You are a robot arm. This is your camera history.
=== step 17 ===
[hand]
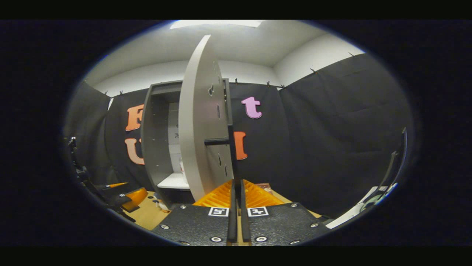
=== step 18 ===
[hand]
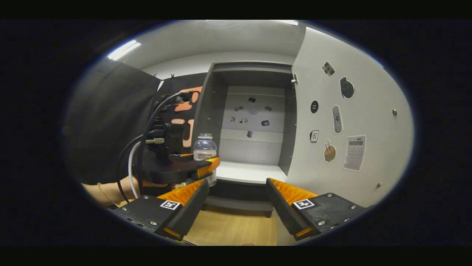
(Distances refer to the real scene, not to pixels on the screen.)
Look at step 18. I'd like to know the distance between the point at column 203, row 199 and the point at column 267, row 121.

21.8 inches.

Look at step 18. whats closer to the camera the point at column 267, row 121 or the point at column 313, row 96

The point at column 313, row 96.

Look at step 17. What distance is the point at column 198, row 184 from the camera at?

3.3 inches.

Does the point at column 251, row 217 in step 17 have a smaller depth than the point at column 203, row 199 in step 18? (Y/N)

Y.

